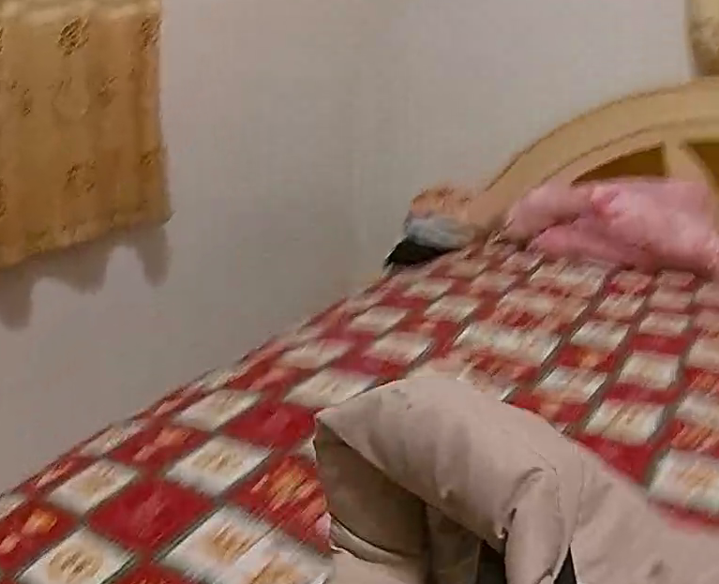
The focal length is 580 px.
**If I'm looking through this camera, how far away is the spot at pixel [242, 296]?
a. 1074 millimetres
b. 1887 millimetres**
b. 1887 millimetres

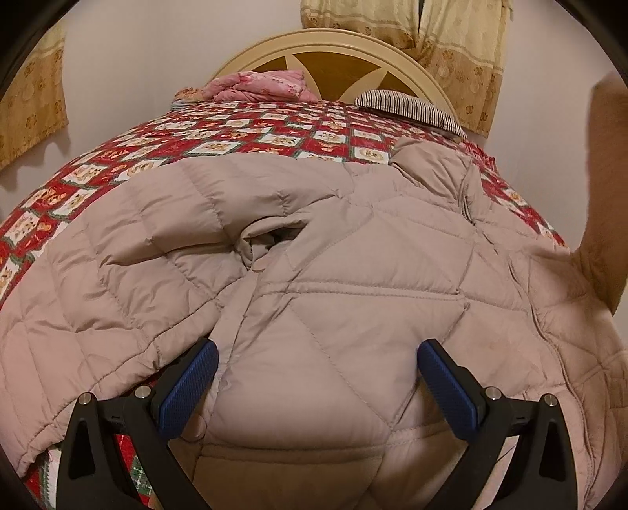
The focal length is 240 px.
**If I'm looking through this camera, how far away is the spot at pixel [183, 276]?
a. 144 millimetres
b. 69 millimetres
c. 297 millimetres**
a. 144 millimetres

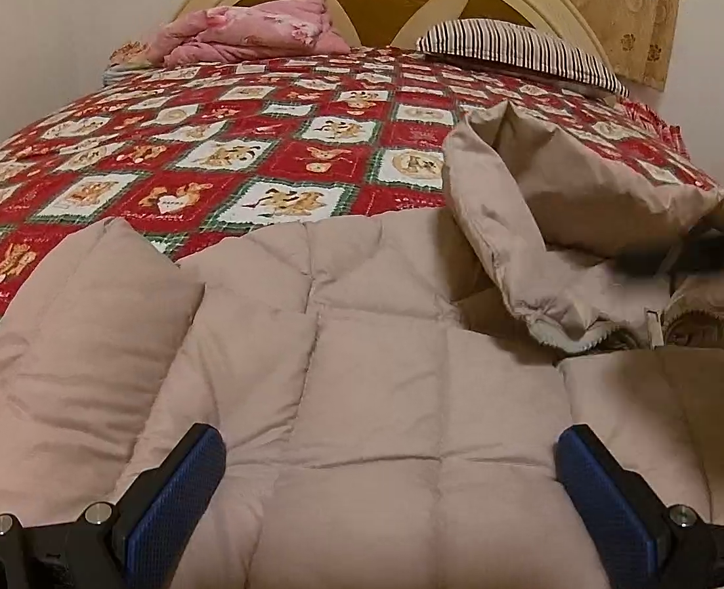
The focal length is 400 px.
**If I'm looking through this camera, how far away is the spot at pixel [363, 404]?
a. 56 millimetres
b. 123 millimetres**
b. 123 millimetres

